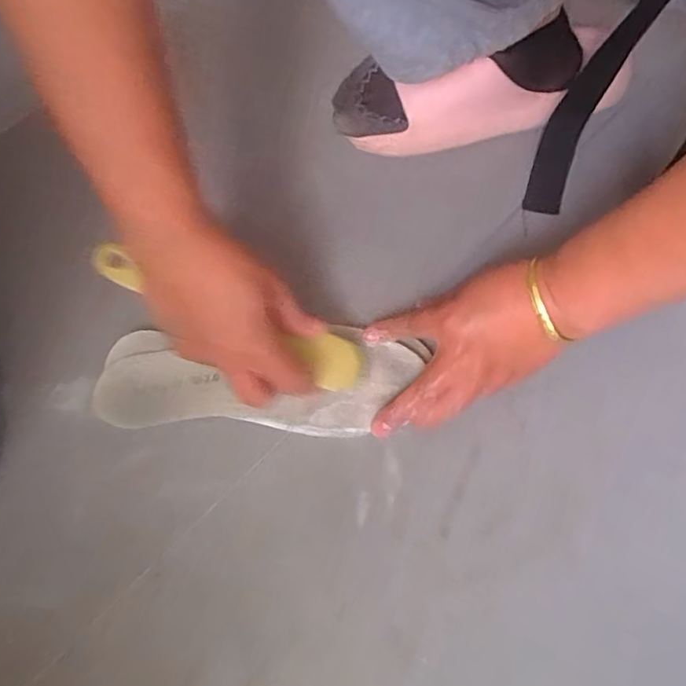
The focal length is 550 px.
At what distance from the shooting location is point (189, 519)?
388 mm

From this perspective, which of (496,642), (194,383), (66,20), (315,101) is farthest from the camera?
(315,101)

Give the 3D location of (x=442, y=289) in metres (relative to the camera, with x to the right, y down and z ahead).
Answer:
(0.082, -0.044, 0.451)

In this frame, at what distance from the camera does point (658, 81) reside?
18.64 inches

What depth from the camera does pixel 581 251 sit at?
313 millimetres

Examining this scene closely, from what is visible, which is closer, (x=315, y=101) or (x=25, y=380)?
(x=25, y=380)

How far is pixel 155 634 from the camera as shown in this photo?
14.48 inches

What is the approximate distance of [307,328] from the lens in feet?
1.260

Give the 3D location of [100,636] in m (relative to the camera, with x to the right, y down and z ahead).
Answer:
(-0.159, 0.193, 0.368)

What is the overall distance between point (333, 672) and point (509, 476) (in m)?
0.173

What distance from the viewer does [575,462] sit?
15.36 inches

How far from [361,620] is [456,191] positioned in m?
0.350

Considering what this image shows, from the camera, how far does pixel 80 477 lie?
0.398m

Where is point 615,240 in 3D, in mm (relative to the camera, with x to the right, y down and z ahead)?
(146, -55, 290)

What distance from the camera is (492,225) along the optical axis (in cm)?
46.7

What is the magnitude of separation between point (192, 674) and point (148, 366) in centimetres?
20.9

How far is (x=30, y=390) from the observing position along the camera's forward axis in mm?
427

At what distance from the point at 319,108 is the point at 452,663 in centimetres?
48.5

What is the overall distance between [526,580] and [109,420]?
0.314m

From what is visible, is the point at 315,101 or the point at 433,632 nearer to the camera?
the point at 433,632

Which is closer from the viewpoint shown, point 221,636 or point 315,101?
point 221,636

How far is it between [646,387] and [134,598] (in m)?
0.388

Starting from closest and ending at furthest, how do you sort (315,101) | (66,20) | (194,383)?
(66,20), (194,383), (315,101)
